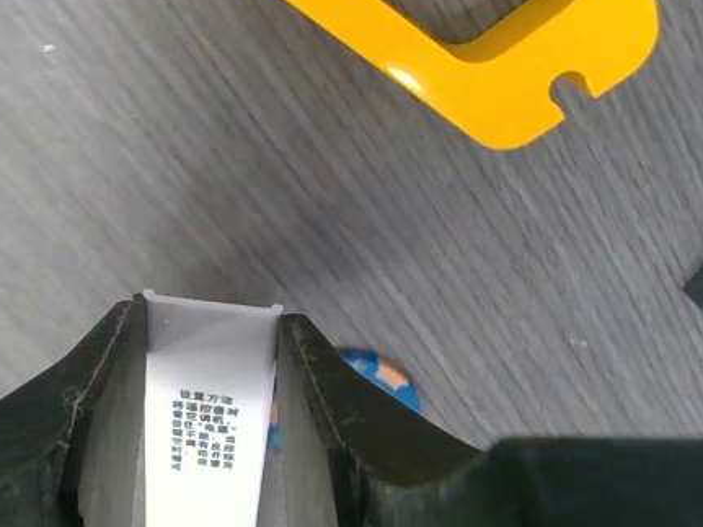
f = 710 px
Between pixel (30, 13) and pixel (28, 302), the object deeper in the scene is pixel (28, 302).
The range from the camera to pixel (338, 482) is 64 mm.
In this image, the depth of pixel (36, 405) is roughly 84 mm.
